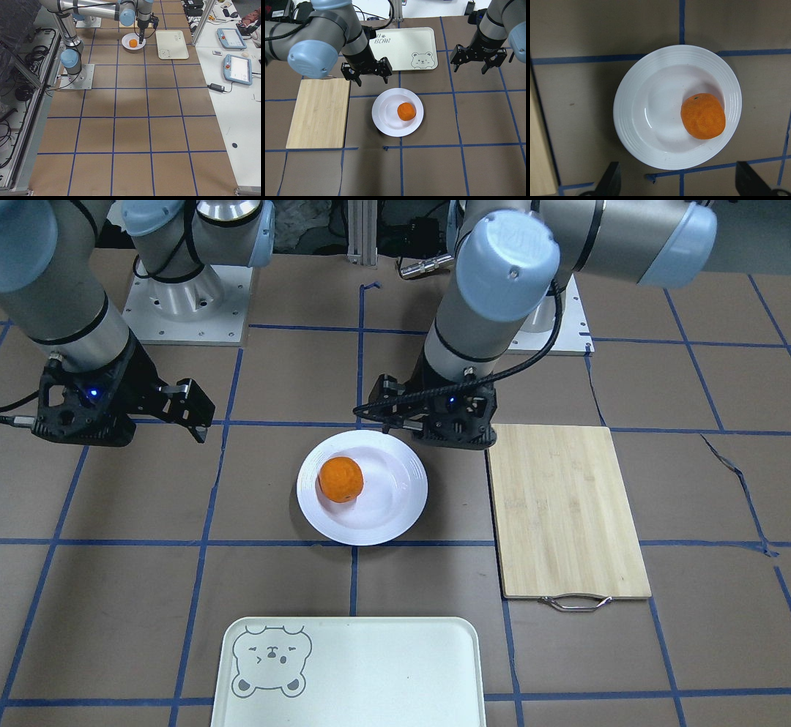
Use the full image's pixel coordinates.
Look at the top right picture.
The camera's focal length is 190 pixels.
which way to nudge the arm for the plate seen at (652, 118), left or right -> left
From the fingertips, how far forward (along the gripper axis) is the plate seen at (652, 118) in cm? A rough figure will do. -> 20
